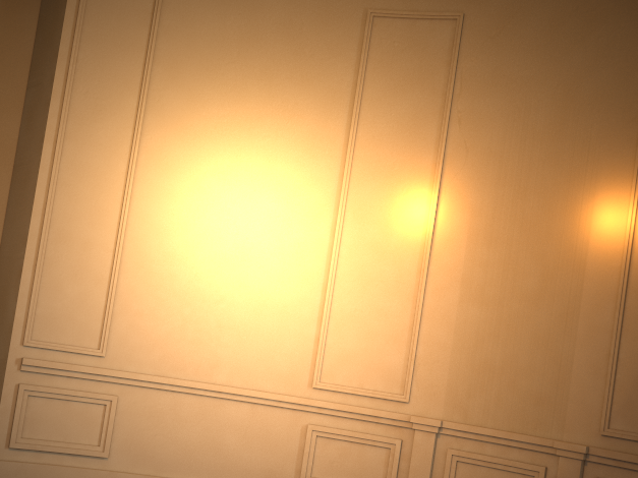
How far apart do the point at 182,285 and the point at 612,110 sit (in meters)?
3.17

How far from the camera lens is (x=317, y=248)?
662 centimetres

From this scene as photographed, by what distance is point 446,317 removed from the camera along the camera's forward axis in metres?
6.29

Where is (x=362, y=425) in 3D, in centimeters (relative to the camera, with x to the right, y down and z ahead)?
(31, 133, 635)

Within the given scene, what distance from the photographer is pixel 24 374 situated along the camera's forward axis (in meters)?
6.15

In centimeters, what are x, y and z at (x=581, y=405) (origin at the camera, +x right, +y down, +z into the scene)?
(166, 105, 569)

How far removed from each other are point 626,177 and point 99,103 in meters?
3.63

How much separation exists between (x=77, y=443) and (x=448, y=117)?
11.5 feet

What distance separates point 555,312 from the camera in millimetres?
5928

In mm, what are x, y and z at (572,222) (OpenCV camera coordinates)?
(1659, -105, 5989)

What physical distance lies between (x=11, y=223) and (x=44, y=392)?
127cm

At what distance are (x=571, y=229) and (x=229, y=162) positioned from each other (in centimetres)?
247

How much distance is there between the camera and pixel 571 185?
6.05 meters

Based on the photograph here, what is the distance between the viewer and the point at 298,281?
21.6 feet

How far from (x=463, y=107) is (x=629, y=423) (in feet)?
8.11

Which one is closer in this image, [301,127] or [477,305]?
[477,305]

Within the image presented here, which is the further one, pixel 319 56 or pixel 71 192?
pixel 319 56

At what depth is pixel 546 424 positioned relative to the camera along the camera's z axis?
5.80m

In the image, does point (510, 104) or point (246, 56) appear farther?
point (246, 56)

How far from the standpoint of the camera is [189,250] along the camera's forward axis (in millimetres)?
6584

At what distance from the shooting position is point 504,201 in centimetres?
627
